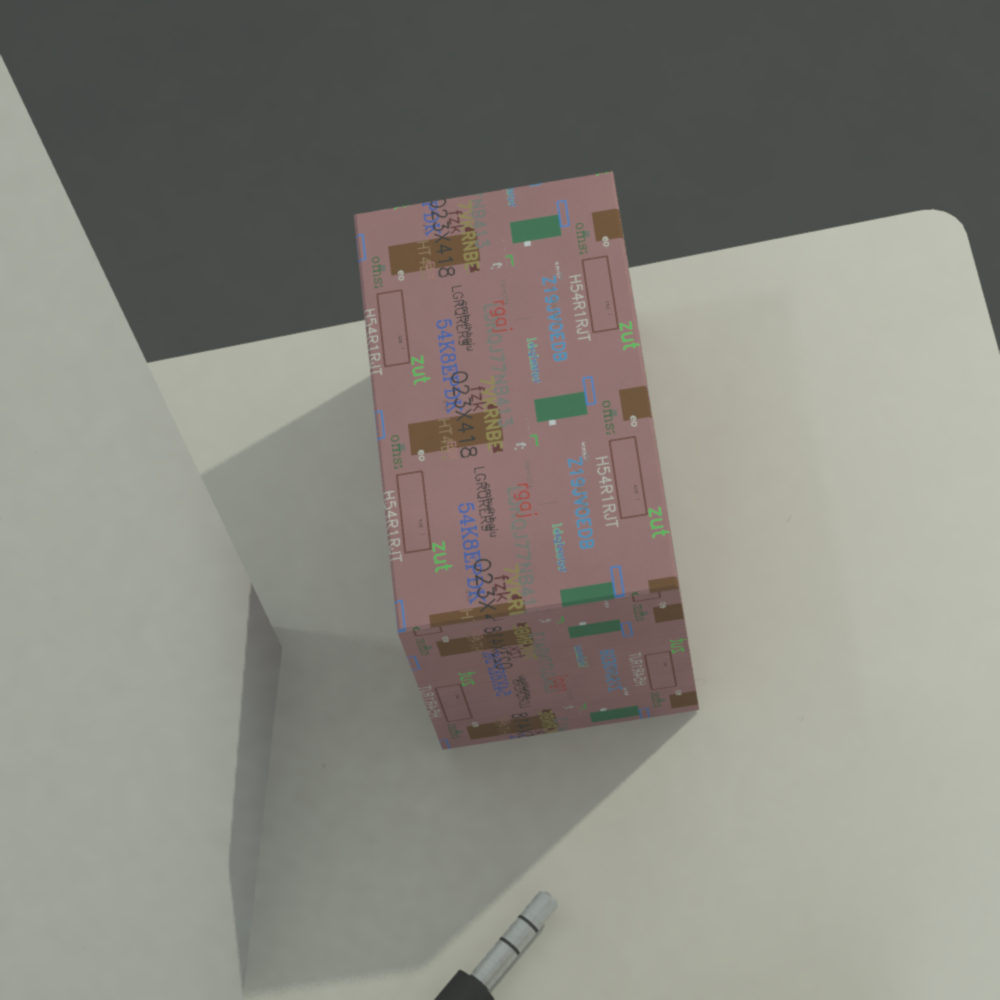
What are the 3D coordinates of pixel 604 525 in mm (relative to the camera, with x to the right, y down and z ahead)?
(26, 6, 698)

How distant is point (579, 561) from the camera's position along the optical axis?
2.278ft

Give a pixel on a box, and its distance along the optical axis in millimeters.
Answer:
[521, 464], 709 millimeters

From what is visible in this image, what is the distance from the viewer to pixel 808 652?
2.491 feet

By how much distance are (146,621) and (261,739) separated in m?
0.12

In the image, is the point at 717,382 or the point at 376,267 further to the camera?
the point at 717,382

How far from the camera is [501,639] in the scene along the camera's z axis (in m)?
0.70

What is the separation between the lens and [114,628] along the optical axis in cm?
61.6

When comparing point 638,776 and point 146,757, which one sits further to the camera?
point 638,776

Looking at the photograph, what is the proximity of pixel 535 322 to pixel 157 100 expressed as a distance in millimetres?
1319

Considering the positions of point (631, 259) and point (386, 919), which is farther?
point (631, 259)

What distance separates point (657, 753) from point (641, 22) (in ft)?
4.24

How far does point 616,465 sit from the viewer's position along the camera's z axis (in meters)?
0.70

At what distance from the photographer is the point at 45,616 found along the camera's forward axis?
0.57 m

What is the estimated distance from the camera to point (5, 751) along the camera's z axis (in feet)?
1.78

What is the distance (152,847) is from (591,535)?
134 millimetres

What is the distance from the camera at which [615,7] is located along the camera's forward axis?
6.518ft

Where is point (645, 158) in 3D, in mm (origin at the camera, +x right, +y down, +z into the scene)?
(99, -233, 1925)
